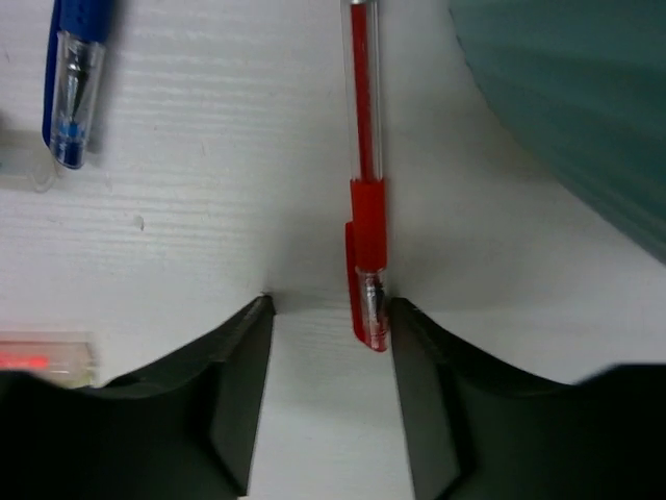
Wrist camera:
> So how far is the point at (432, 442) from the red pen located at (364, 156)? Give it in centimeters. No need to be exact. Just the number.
8
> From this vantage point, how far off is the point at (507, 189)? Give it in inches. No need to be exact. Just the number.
5
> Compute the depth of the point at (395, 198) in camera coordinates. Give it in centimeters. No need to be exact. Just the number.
13
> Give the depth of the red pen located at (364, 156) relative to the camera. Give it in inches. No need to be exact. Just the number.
5
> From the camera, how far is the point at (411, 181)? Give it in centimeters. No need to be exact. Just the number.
13
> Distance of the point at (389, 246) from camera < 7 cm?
no
